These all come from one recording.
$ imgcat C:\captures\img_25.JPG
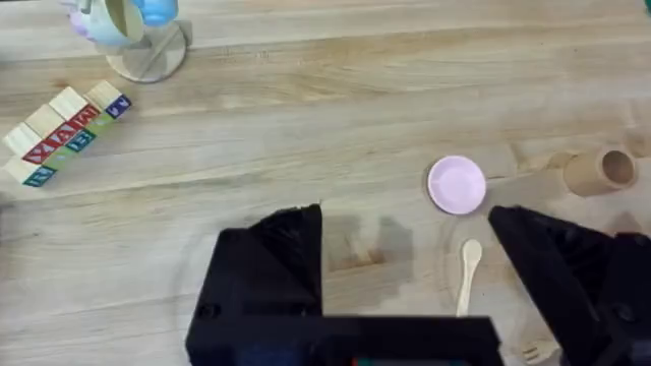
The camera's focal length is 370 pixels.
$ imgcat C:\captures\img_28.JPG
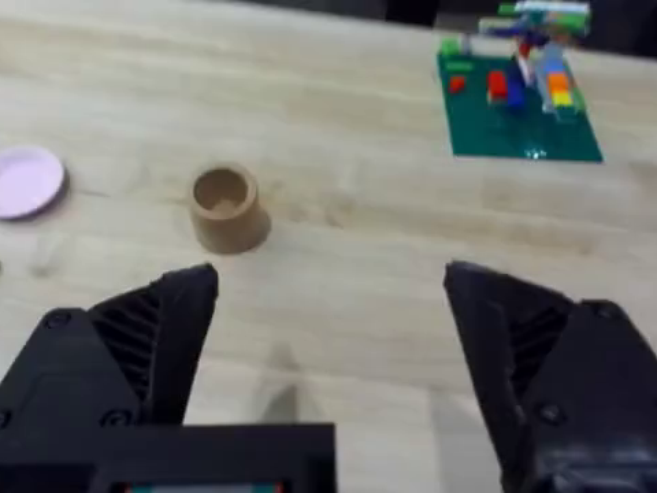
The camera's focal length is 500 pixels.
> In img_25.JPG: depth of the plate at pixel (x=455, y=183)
40.0 cm.
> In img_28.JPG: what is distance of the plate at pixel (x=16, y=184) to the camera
44.9 cm.
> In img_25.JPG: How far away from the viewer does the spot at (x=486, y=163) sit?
41.6 cm.
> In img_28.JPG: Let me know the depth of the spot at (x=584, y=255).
46.5 cm.
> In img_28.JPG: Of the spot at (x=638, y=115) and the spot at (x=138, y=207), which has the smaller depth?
The spot at (x=138, y=207).
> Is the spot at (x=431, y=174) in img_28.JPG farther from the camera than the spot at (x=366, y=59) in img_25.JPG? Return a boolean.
True
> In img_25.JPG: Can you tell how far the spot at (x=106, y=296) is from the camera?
32.6 cm.
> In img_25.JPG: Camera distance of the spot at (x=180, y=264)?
34.2 cm.
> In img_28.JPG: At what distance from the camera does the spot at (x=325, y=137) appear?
51.5 cm.
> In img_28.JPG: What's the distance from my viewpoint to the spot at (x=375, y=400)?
38.5 cm.
